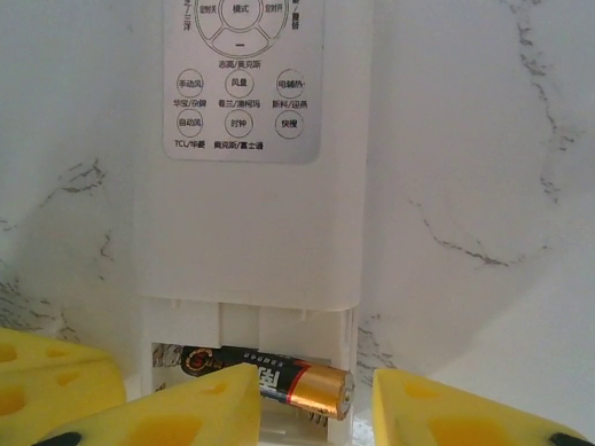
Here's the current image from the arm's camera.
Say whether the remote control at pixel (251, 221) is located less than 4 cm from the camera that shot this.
no

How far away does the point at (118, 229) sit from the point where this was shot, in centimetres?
approximately 12.6 cm

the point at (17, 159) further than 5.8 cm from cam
yes

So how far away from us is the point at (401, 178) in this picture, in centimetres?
approximately 11.1 cm

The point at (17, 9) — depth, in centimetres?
approximately 12.3 cm

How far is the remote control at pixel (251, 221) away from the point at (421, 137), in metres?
approximately 0.046 m

